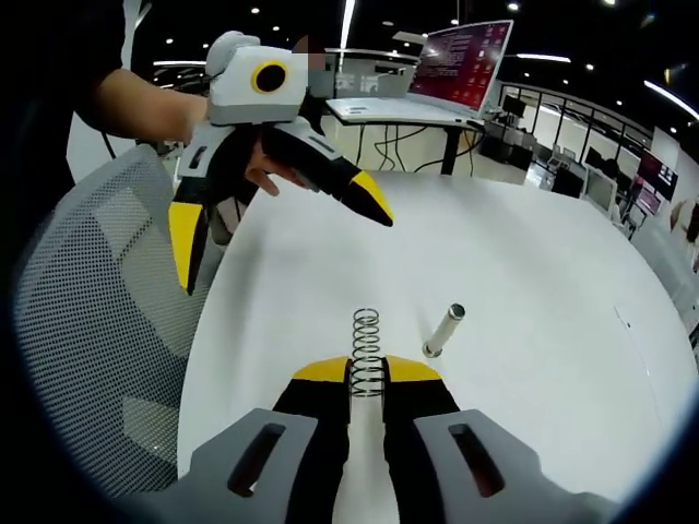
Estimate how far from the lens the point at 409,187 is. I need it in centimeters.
about 42.7 cm
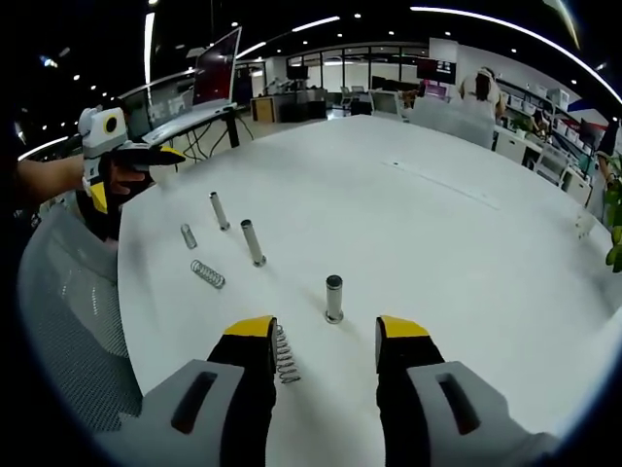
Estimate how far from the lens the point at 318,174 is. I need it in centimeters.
about 40.4 cm
